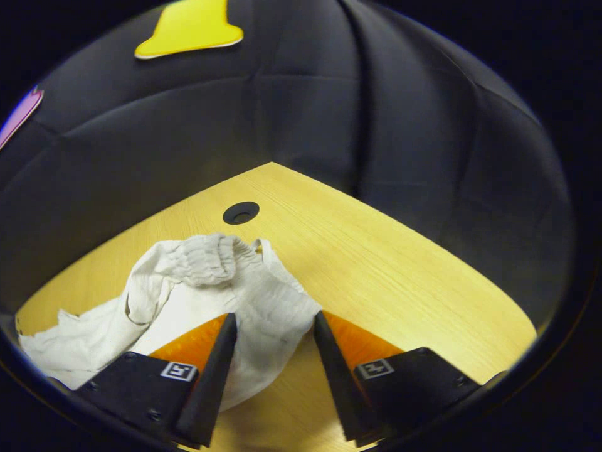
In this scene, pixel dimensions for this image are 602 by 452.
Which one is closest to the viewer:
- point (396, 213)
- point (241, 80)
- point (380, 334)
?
point (380, 334)

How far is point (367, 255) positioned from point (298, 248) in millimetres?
70

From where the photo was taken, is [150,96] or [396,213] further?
[396,213]

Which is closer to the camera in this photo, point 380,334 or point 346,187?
point 380,334

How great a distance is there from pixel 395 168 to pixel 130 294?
1.638ft

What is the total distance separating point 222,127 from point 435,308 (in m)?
0.402

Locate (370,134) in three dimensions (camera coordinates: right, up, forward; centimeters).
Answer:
(15.9, 22.5, 38.2)

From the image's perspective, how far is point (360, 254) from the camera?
0.194m

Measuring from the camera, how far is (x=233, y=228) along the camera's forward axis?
235mm

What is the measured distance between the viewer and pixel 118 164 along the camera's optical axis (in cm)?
19.7

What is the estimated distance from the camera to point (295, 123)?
1.232ft

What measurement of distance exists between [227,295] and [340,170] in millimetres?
396

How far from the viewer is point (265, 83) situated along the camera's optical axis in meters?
0.273

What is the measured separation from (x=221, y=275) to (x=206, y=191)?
0.253 metres

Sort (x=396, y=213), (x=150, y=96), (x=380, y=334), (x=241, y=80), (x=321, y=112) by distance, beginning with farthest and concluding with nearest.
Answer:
(x=396, y=213) → (x=321, y=112) → (x=241, y=80) → (x=150, y=96) → (x=380, y=334)

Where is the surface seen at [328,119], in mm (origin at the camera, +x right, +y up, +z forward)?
(67, 259, 377)

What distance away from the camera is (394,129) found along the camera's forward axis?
344mm

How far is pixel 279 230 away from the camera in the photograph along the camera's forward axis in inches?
9.01

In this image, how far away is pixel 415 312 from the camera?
135 millimetres

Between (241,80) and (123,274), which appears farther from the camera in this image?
(241,80)

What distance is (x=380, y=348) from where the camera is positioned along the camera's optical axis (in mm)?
82

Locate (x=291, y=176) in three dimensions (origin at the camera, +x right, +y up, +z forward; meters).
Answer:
(-0.016, 0.103, 0.354)

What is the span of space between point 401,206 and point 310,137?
0.272 m
